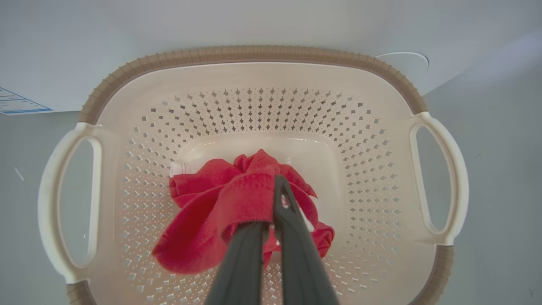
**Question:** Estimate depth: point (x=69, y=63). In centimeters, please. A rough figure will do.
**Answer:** I'd estimate 17 cm.

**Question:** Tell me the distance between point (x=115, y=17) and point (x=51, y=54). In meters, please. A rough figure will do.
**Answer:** It's about 0.07 m.

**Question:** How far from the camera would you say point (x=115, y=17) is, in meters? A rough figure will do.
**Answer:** It's about 0.15 m away.

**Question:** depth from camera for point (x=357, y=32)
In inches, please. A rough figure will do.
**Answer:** It's about 8 in away.

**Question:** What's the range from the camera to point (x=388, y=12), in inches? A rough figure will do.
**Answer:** Its depth is about 7 in.

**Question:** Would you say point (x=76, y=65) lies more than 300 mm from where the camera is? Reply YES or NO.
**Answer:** NO

